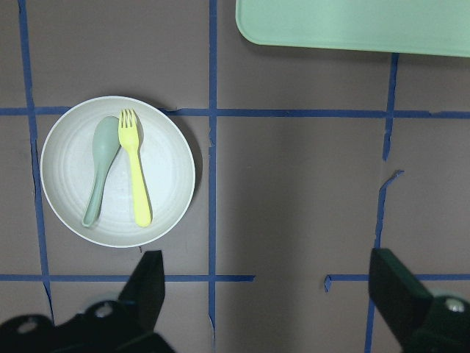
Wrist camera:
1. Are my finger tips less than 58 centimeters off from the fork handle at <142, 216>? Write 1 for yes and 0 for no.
1
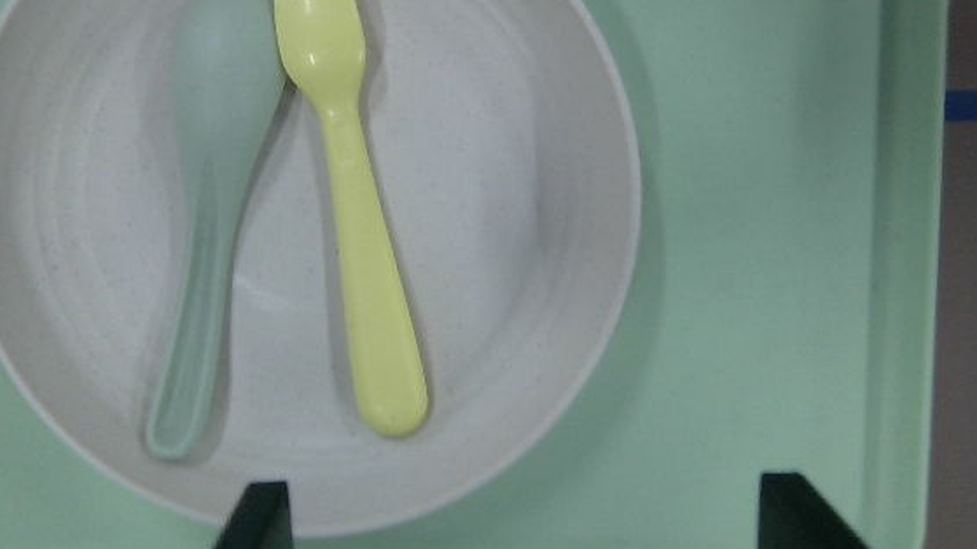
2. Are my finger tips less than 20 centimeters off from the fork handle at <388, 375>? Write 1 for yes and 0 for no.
1
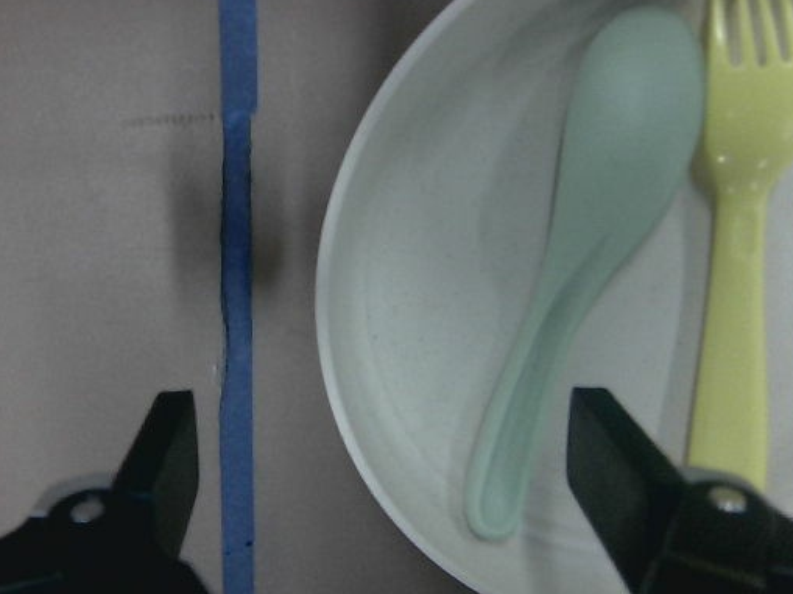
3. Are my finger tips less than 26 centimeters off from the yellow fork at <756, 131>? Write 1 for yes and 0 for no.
1
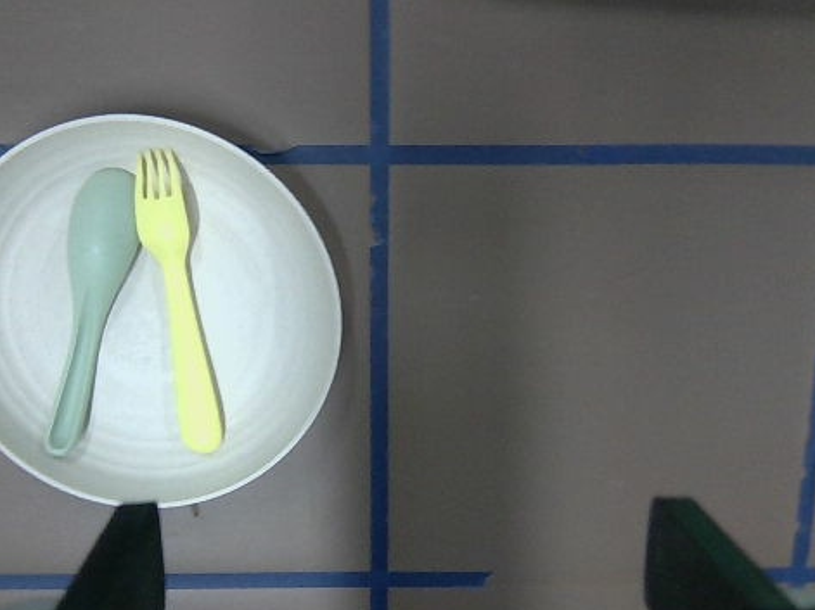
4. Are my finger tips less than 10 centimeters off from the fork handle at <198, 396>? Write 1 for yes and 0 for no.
0
